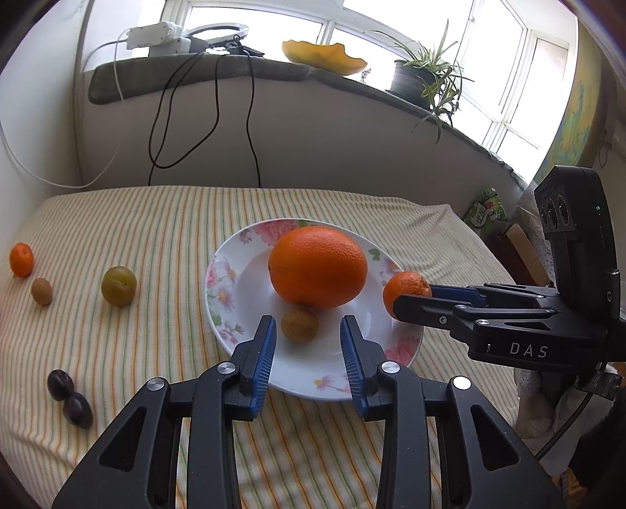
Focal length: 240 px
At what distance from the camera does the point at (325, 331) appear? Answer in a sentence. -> In this image, the depth of the point at (325, 331) is roughly 18.5 centimetres.
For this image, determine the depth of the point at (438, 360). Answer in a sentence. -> The camera is separated from the point at (438, 360) by 19.0 centimetres.
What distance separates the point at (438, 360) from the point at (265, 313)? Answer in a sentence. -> A string stretched from the point at (438, 360) to the point at (265, 313) would measure 16.5 centimetres.
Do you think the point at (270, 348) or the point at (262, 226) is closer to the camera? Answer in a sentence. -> Between the point at (270, 348) and the point at (262, 226), the one more in the foreground is the point at (270, 348).
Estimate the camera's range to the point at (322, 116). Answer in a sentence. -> Looking through the camera, the point at (322, 116) is about 40.6 centimetres away.
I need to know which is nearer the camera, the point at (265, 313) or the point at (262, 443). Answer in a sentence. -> The nearer to the camera, of the point at (265, 313) and the point at (262, 443), is the point at (262, 443).
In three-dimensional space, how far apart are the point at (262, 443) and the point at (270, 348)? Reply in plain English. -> Straight-line distance, the point at (262, 443) to the point at (270, 348): 7.7 centimetres.
